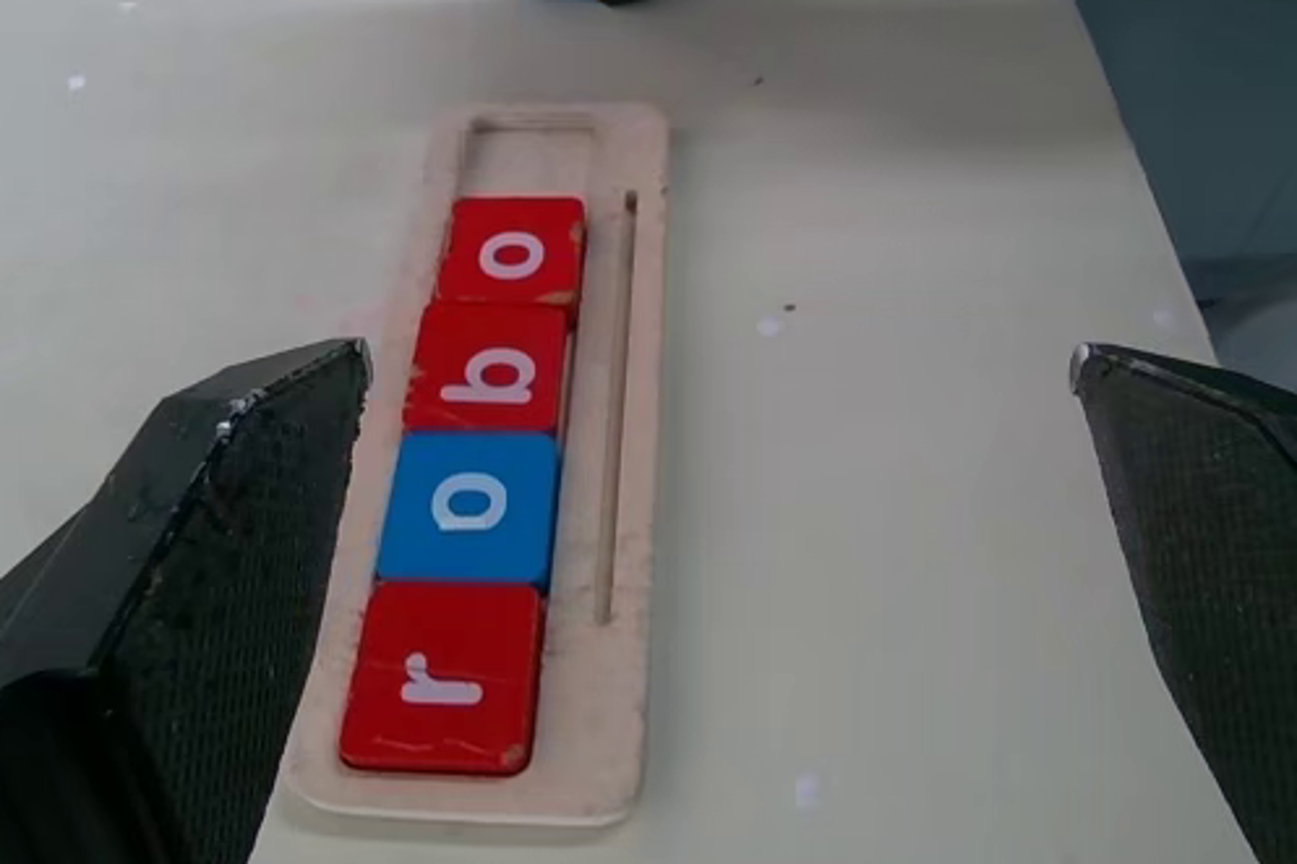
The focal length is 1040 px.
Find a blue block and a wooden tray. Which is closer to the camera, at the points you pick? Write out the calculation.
Blue block: pixel (476, 497), depth ≈ 19.2 cm
Wooden tray: pixel (604, 152), depth ≈ 25.3 cm
Comparison: 19.2 < 25.3
Answer: blue block
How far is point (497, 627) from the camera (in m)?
0.177
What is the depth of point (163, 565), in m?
0.064
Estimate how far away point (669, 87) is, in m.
0.269
